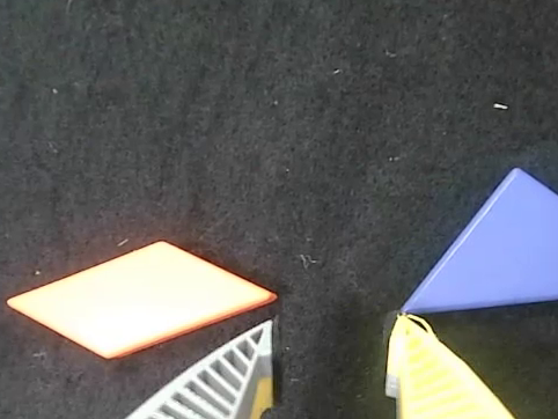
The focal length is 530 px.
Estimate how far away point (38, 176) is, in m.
0.170
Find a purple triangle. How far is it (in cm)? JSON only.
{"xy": [537, 257], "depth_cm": 13.1}
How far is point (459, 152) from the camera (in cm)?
14.7
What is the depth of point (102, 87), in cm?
16.9
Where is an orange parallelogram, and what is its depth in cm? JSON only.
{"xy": [138, 296], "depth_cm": 15.4}
